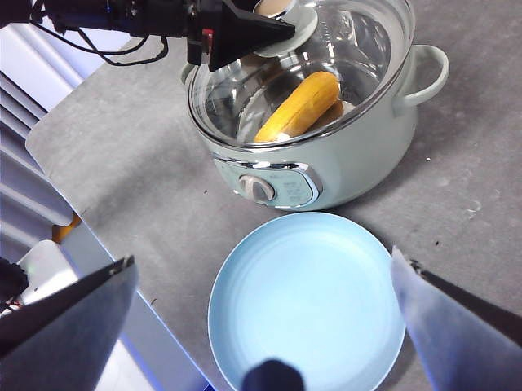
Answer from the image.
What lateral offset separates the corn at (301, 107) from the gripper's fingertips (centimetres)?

right: 3.9 centimetres

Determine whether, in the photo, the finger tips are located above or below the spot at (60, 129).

below

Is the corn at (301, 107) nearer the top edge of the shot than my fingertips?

yes

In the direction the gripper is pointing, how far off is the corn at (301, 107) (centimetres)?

about 31.4 centimetres

